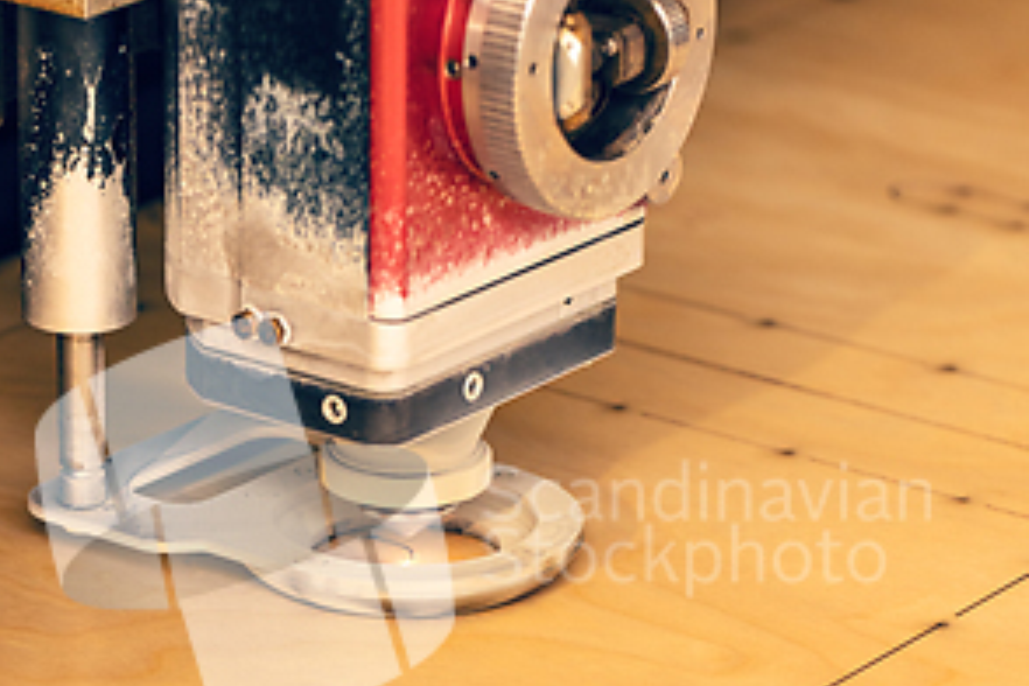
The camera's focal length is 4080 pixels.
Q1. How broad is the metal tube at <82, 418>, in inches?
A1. About 0.4 in.

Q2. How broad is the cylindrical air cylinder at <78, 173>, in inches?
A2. About 1.2 in.

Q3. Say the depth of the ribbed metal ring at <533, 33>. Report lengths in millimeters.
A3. About 1002 mm.

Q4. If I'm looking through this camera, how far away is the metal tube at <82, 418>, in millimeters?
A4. About 1106 mm.

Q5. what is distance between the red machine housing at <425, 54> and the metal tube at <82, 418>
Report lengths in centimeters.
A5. About 16.3 cm.

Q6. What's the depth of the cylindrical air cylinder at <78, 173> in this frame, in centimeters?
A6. About 106.4 cm.

